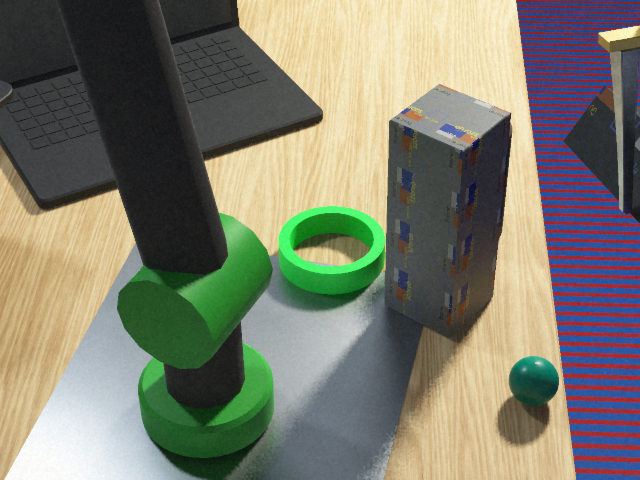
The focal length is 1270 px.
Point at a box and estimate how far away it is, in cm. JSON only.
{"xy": [444, 207], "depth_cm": 99.3}
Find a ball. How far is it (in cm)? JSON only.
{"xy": [533, 381], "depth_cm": 98.7}
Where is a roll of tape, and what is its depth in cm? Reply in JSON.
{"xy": [331, 274], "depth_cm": 110.4}
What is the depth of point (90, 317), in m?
1.100
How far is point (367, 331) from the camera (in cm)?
108.1
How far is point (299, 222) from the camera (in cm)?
115.9
